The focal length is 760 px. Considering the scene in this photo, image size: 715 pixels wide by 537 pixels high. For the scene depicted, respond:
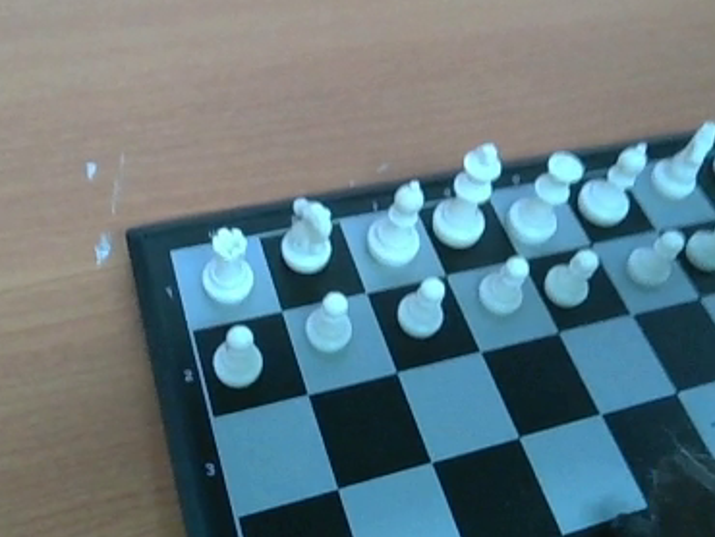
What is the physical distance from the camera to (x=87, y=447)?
9.54 inches

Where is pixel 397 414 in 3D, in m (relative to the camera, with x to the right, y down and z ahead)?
(0.013, 0.047, 0.251)

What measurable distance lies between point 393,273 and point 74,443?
12.4 centimetres

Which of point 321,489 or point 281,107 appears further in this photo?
point 281,107

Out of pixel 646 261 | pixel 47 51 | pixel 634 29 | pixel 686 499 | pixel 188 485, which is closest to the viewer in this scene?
pixel 686 499

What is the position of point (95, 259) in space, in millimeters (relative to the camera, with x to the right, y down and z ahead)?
(-99, -3, 278)

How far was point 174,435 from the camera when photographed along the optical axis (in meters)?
0.234

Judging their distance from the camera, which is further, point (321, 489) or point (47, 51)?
point (47, 51)

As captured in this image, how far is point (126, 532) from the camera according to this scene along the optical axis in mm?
231

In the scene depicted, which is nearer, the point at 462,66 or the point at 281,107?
the point at 281,107

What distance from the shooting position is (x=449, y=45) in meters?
0.375

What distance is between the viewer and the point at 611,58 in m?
0.390

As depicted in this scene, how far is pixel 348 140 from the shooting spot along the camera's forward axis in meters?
0.331

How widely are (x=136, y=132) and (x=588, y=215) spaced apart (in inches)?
7.44

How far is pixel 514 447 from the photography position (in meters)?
0.252

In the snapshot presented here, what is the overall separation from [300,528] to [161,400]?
0.059m

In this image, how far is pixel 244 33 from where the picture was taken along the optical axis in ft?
1.166

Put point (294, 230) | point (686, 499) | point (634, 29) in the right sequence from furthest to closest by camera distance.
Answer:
point (634, 29) > point (294, 230) > point (686, 499)

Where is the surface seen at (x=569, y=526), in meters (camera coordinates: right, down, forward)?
(0.065, 0.079, 0.241)

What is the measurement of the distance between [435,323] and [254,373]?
65mm

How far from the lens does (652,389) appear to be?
0.894 feet

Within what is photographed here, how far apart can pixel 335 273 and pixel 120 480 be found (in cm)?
10.0

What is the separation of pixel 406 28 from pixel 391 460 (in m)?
0.227
